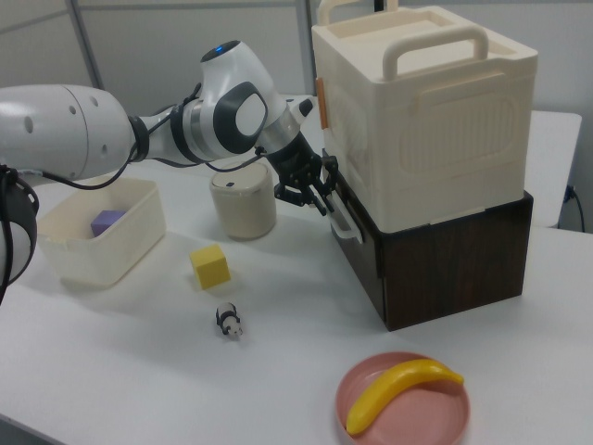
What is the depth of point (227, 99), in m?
0.802
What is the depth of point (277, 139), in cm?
90.4
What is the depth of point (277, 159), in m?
0.937
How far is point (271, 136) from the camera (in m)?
0.900
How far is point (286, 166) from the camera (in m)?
0.944
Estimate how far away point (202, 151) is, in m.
0.831
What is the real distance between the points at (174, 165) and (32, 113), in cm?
33.6
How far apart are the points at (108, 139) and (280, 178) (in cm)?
40.2
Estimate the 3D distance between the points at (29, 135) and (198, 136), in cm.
28.2
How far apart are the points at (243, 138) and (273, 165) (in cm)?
15.1
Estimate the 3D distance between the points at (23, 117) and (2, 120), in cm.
2.0
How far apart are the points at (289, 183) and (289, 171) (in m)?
0.046
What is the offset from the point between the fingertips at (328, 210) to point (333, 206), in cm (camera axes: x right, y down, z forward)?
0.8, -0.8, -1.4
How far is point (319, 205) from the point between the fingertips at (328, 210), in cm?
2.9
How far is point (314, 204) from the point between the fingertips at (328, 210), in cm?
3.9
